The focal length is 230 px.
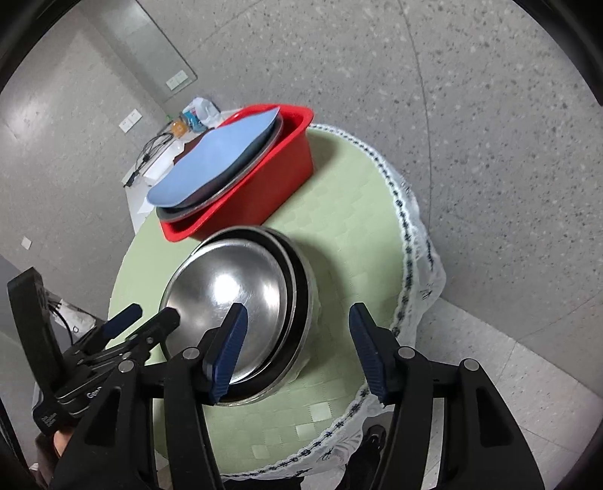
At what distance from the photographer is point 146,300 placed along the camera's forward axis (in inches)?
12.55

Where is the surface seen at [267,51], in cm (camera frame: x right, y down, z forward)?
(-6.8, -48.3, 40.6)

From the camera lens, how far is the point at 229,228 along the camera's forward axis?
0.611ft

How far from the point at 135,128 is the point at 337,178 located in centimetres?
171.9

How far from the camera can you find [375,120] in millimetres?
428

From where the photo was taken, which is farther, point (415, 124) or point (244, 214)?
point (415, 124)

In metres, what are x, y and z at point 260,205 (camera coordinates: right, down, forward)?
(-0.039, -0.048, 0.253)

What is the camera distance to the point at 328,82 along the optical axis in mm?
412

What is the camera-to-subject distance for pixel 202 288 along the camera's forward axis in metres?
0.185

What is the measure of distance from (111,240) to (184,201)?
1.803 metres

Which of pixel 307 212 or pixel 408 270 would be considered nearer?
pixel 408 270

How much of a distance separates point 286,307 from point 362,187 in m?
0.160

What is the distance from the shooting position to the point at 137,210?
2.638 ft

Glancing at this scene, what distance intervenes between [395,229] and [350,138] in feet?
0.558

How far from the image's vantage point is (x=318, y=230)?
23.5 centimetres

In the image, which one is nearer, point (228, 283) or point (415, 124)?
point (228, 283)

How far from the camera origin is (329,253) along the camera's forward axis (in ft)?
0.706

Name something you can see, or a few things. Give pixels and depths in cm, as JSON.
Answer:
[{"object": "nested steel bowls", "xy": [262, 304], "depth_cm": 16.0}]
